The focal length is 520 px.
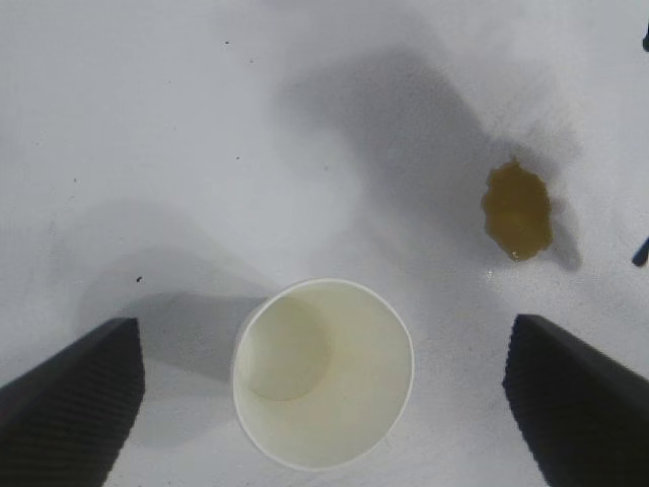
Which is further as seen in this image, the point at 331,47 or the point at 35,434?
the point at 331,47

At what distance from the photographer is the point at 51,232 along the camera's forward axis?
0.229 metres

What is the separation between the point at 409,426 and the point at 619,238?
167 millimetres

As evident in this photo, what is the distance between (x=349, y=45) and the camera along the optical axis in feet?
0.917

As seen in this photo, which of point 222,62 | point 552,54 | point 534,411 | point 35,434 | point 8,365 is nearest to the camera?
point 35,434

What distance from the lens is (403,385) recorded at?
0.672ft

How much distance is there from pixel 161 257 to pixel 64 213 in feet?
0.148

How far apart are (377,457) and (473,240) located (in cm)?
12.3

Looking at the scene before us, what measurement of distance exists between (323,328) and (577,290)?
0.152 m

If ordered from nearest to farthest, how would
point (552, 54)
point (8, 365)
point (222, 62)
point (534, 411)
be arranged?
point (534, 411), point (8, 365), point (222, 62), point (552, 54)

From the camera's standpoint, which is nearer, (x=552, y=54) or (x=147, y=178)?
(x=147, y=178)

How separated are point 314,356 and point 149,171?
4.64 inches

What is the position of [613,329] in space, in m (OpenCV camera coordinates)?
(0.164, 0.058, 0.308)

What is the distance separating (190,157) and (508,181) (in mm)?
171

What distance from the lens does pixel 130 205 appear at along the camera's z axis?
0.240 m

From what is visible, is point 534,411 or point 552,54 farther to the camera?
point 552,54

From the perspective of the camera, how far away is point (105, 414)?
0.105 meters

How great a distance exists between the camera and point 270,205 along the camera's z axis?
25.9 cm

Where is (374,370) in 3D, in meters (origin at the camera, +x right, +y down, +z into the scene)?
(0.019, 0.060, 0.223)

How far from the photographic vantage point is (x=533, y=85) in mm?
306

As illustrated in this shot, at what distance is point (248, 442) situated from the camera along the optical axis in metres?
0.244

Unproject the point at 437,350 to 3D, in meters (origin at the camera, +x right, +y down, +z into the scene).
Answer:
(0.056, 0.063, 0.277)

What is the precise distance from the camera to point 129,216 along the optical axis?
239mm
